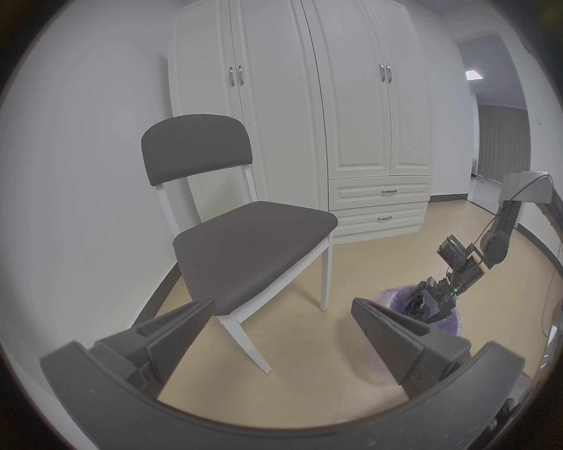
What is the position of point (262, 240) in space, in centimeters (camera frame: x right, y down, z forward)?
(-4.1, 3.4, 33.1)

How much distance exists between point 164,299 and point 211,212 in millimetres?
592

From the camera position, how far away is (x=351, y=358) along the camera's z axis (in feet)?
1.27

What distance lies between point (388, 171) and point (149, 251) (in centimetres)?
142.8

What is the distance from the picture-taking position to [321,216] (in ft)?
1.31

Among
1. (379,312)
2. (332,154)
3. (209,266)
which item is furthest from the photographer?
(332,154)

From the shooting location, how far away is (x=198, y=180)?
785 millimetres

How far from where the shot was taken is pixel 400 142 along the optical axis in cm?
67.2

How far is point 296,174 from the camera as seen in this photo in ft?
2.57

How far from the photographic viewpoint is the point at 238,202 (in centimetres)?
85.0

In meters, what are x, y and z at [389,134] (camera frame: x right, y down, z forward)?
(0.611, -0.511, 0.661)

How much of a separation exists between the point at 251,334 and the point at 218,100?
3.596 ft

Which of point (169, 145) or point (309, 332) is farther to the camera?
point (309, 332)

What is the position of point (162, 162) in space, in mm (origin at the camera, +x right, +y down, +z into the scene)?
(-348, -187, 356)

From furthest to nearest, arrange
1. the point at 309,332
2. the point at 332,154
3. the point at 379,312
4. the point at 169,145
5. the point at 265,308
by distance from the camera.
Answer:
the point at 332,154, the point at 265,308, the point at 309,332, the point at 169,145, the point at 379,312

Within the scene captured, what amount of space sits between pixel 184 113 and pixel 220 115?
39.2cm

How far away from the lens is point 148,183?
675mm

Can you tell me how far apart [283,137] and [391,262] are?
3.005 feet

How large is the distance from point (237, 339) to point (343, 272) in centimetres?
66.9

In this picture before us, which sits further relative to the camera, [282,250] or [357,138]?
[357,138]

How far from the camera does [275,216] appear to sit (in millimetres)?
442

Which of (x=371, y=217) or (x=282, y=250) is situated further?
(x=371, y=217)

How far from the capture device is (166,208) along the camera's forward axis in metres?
0.41
